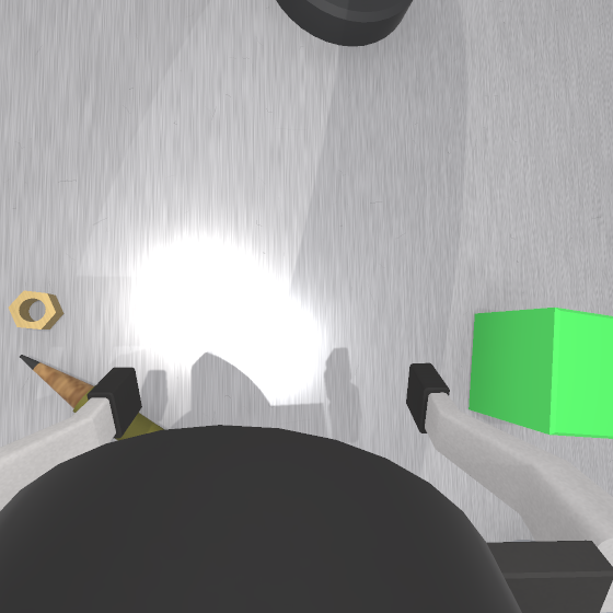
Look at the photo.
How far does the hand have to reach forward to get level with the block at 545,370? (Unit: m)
0.032
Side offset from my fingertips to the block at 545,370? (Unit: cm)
11.9 to the right
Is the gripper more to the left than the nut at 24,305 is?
Nope
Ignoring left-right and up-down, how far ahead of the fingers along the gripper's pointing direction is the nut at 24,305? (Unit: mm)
43
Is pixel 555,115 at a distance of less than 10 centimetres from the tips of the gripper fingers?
Nope
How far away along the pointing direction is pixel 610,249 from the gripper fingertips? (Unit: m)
0.128
